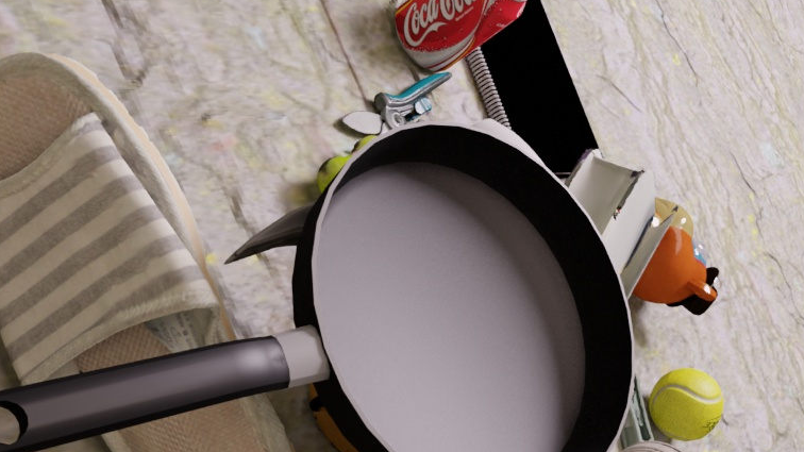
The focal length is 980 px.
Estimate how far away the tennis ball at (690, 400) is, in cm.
87.4
